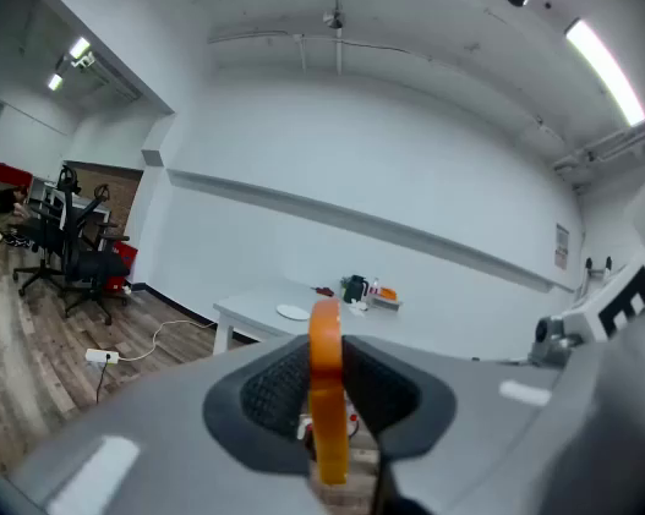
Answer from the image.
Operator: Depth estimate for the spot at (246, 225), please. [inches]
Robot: 63.2 inches.
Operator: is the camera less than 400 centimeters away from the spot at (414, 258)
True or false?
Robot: True.
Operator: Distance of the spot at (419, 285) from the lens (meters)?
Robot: 1.539 meters.
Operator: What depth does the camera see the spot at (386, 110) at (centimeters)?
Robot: 142.4 centimeters.
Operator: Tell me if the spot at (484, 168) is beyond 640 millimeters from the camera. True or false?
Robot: True.
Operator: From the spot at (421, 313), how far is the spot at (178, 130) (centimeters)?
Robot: 311.4 centimeters.
